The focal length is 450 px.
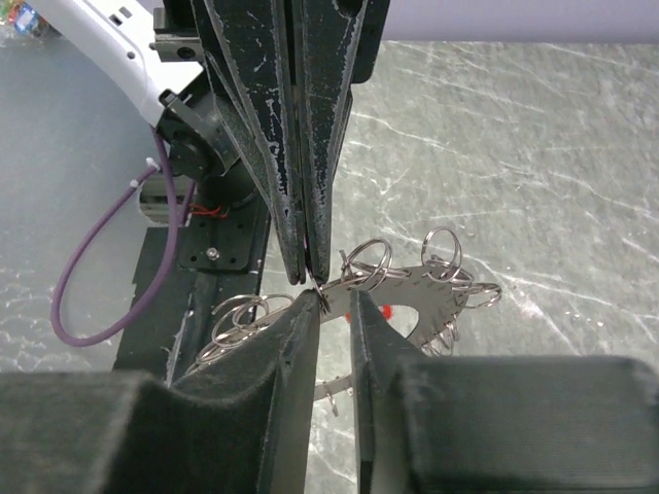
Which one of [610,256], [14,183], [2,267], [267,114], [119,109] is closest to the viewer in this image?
[267,114]

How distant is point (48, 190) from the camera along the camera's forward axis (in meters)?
0.52

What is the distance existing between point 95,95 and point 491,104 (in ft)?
1.66

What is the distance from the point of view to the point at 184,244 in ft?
1.51

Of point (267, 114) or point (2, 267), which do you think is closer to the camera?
point (267, 114)

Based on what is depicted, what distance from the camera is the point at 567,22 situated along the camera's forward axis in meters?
0.59

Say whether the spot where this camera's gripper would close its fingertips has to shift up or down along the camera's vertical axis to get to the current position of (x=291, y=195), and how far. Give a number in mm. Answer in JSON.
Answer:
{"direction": "up", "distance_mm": 33}

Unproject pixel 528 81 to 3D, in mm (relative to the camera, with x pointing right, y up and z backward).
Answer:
(256, 212, -557)

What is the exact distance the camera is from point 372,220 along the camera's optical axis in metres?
0.47

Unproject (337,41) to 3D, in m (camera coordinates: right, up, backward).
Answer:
(0.002, 0.052, -0.112)

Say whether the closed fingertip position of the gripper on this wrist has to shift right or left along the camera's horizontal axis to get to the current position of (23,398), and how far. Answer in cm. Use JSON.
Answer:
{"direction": "left", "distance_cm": 2.5}

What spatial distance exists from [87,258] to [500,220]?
0.43 meters

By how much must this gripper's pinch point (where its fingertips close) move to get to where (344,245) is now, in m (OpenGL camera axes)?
(0.014, 0.020, -0.310)

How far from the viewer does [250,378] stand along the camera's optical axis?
7.7cm

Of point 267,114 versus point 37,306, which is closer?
point 267,114

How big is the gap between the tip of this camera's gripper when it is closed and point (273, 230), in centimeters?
33.5

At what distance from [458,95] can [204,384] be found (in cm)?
55.6

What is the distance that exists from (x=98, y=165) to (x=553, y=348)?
525 mm

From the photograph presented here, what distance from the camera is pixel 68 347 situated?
16.72 inches

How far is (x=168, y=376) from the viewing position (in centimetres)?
40.3

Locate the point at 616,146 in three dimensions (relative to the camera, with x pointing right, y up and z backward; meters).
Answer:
(0.333, 0.116, -0.496)

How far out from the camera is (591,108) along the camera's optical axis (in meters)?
0.53

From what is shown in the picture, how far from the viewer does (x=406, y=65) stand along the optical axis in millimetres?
586

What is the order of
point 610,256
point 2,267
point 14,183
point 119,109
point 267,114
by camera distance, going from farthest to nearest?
point 119,109, point 14,183, point 2,267, point 610,256, point 267,114

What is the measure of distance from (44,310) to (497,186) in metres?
0.48

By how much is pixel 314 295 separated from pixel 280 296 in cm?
30.0

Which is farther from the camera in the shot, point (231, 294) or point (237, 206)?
point (237, 206)
